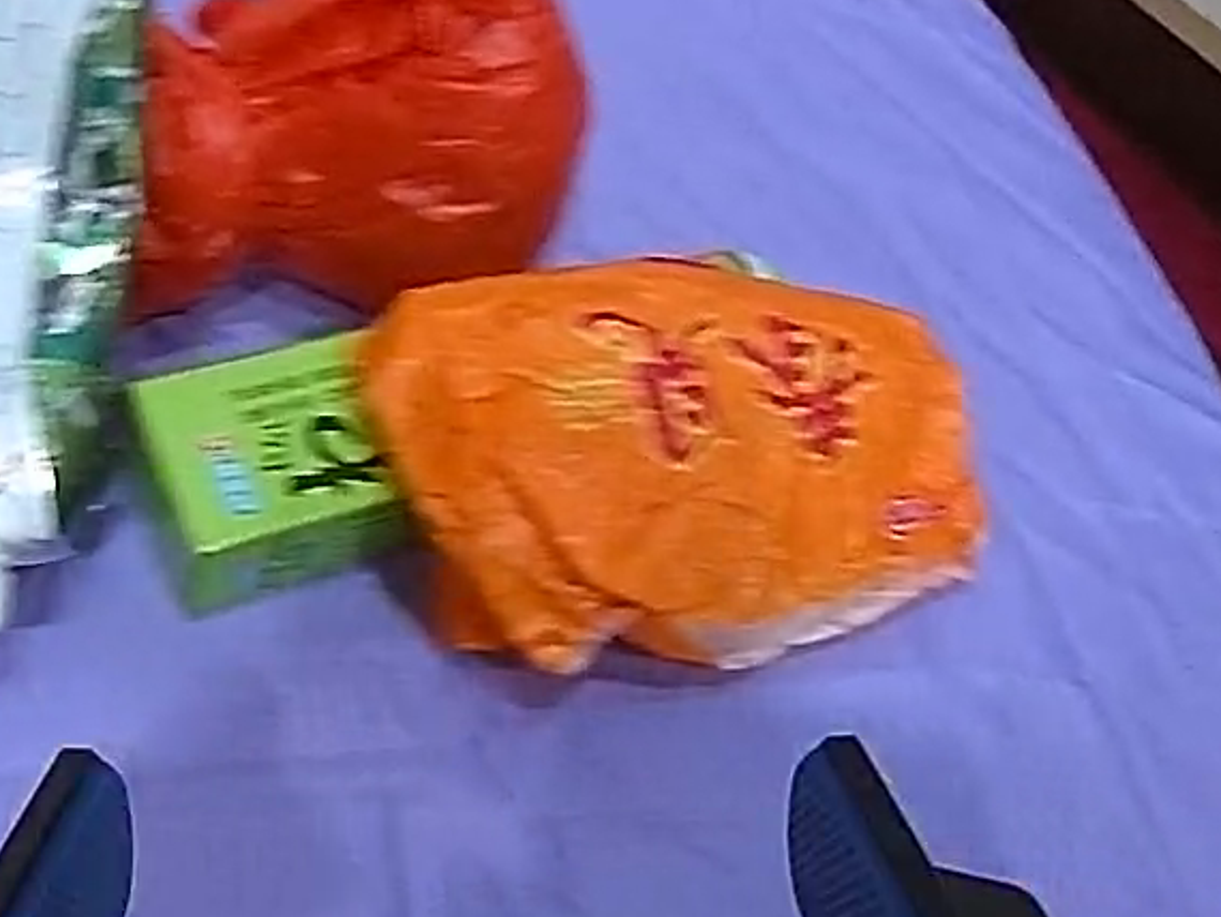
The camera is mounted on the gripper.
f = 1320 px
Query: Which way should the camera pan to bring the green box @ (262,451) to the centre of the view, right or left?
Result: left
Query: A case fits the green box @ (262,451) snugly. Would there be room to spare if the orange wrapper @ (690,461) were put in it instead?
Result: no
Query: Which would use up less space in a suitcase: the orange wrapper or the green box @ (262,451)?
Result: the green box
